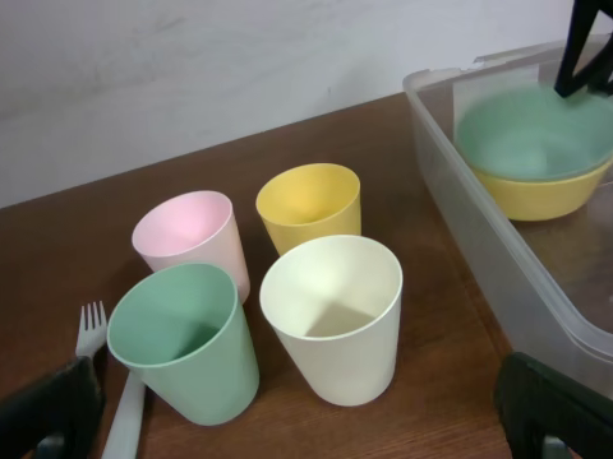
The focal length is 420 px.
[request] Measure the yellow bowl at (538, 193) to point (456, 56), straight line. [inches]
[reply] 14.1 in
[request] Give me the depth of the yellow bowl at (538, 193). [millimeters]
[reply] It's roughly 324 mm from the lens.
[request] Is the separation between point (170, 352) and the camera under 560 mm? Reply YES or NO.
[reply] YES
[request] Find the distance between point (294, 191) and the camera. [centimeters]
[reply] 33.0 cm.
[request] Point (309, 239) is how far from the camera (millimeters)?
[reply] About 278 mm.
